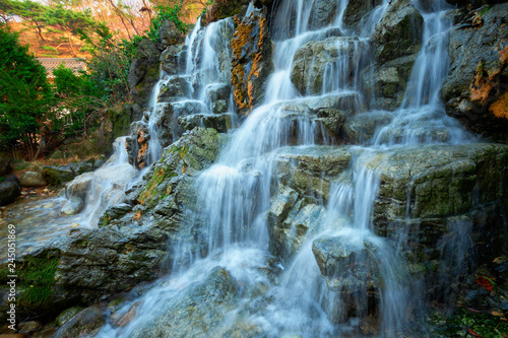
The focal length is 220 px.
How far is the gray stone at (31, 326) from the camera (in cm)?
324.2
